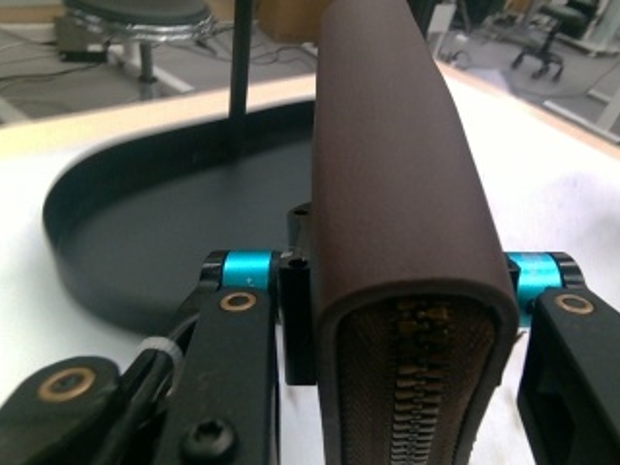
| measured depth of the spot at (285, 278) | 0.087 metres |
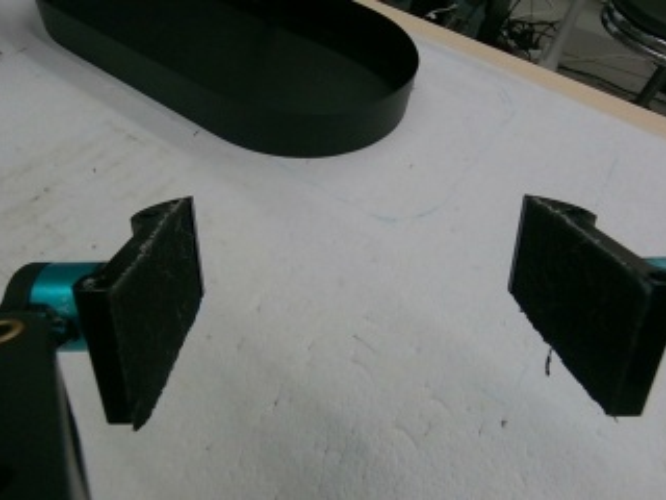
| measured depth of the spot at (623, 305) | 0.079 metres |
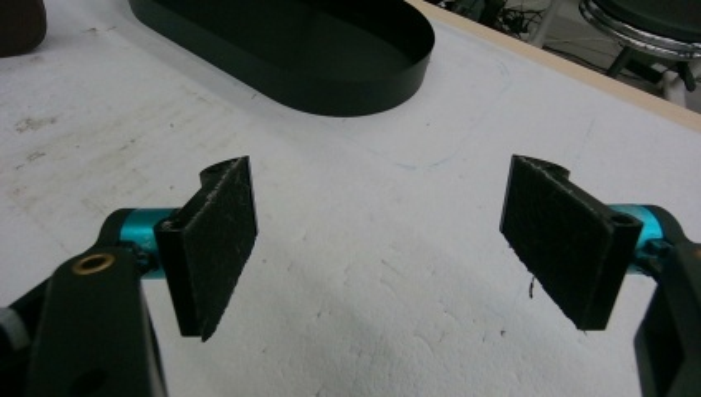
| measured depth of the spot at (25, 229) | 0.177 metres |
